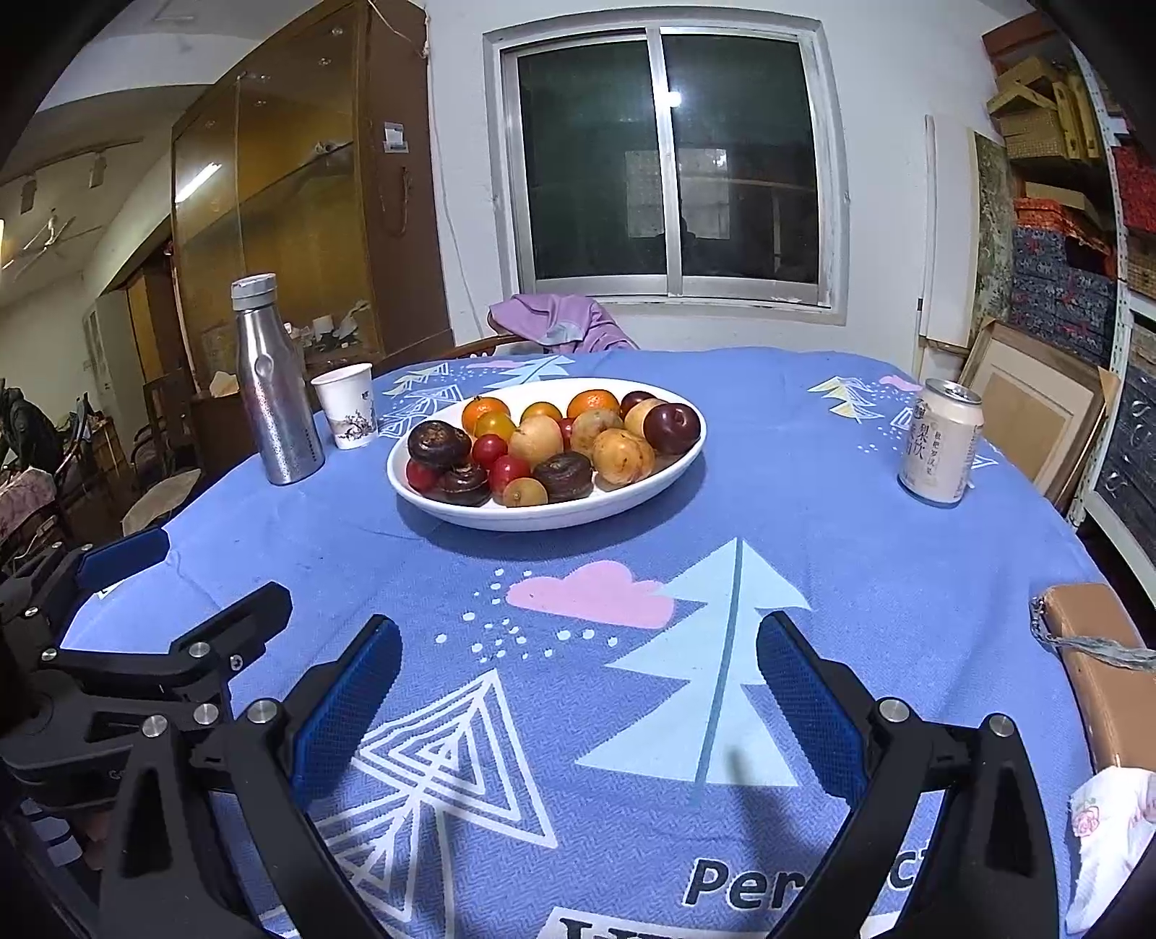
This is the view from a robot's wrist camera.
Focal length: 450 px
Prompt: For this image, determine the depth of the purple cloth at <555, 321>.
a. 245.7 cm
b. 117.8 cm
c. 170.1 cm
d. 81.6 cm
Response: b. 117.8 cm

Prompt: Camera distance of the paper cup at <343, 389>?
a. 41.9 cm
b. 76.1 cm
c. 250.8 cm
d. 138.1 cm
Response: a. 41.9 cm

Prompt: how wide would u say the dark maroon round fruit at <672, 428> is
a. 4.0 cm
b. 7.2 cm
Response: a. 4.0 cm

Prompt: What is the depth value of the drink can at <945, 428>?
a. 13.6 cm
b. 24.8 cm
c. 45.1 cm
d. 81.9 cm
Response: b. 24.8 cm

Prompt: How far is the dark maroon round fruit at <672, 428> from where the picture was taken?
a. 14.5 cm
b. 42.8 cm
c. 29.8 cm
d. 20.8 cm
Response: c. 29.8 cm

